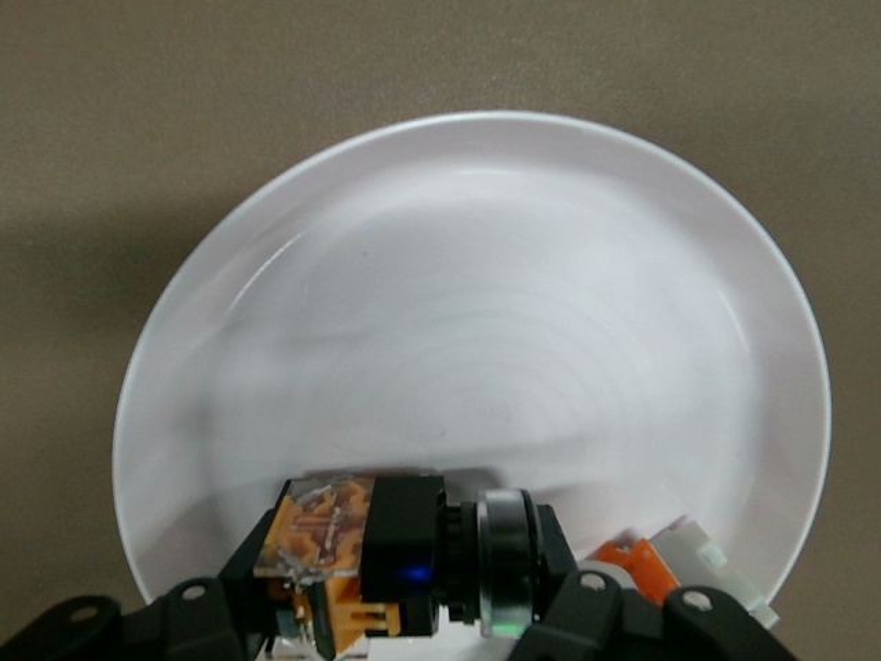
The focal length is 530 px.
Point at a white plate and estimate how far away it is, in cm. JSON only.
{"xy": [467, 344], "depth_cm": 14.3}
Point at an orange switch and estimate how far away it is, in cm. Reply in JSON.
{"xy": [324, 530], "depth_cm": 12.5}
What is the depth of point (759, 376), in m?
0.148
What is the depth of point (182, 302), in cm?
11.9
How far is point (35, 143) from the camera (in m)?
0.122
